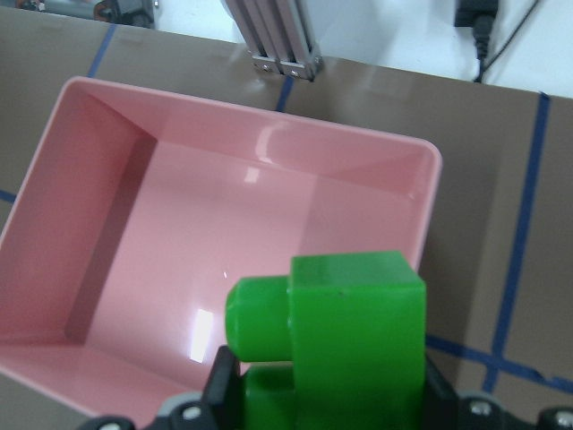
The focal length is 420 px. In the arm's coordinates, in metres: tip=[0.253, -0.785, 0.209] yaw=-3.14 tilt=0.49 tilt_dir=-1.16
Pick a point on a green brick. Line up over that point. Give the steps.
Green brick: pixel (349, 340)
Where the gripper would land: (356, 360)
Offset right in the picture ≈ 0.016 m
Offset up in the picture ≈ 0.007 m
Picture right, in the arm's axes = (cos(yaw), sin(yaw)) = (cos(-3.14), sin(-3.14)) = (-1.000, -0.002)
Picture up, in the arm's axes = (-sin(yaw), cos(yaw)) = (0.002, -1.000)
Move = offset right × picture right + offset up × picture up = 0.016 × (-1.000, -0.002) + 0.007 × (0.002, -1.000) = (-0.016, -0.007) m
Goal = tip + move = (0.253, -0.785) + (-0.016, -0.007) = (0.237, -0.792) m
Distance to move = √((-0.016)² + (-0.007)²) = 0.017 m
Already lined up (within 0.02 m)? 0.017 < 0.02, so yes
